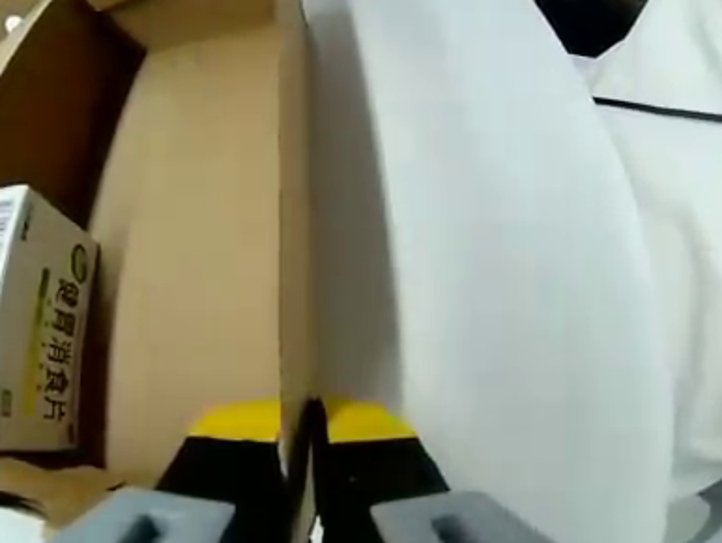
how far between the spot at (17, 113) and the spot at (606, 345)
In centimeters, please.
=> 32.9 centimetres
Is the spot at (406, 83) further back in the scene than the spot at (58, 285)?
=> yes
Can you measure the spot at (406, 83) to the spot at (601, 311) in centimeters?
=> 16.9 centimetres
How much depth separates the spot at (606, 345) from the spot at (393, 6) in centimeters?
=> 8.4 centimetres
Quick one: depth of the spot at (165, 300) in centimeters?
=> 17.7 centimetres
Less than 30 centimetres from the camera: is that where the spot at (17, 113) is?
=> yes
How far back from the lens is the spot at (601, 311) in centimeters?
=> 17.0 centimetres
